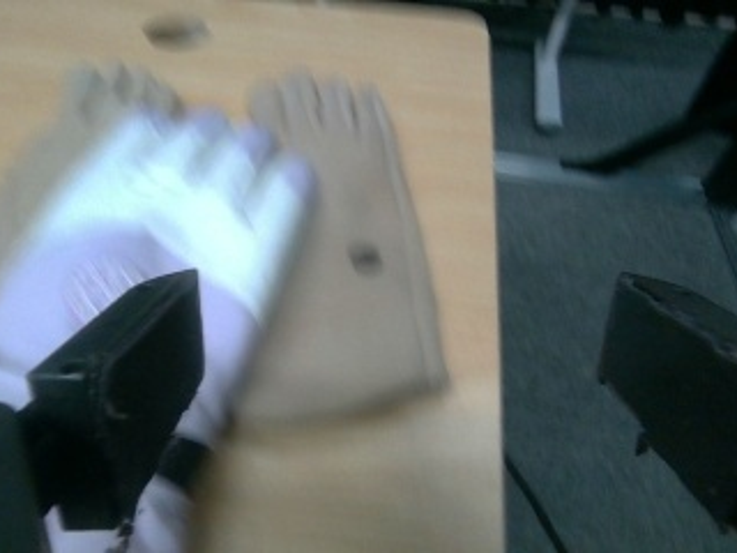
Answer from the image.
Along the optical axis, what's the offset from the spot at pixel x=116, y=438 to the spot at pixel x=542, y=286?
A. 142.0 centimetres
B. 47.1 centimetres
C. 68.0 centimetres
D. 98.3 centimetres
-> D
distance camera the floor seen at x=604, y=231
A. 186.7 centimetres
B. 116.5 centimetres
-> B
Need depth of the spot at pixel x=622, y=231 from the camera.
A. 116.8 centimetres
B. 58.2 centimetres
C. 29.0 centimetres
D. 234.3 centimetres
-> A
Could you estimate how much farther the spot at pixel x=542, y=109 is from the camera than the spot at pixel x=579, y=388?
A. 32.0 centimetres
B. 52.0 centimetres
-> B
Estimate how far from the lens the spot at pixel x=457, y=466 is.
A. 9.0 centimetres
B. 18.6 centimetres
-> B
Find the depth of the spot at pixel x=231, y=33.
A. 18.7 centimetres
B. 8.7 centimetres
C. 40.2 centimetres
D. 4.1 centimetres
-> C
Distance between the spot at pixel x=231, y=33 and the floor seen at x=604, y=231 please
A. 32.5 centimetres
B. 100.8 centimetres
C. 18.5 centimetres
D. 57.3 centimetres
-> B
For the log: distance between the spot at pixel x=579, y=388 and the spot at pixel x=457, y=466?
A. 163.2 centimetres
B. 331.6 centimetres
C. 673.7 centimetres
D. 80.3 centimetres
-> D
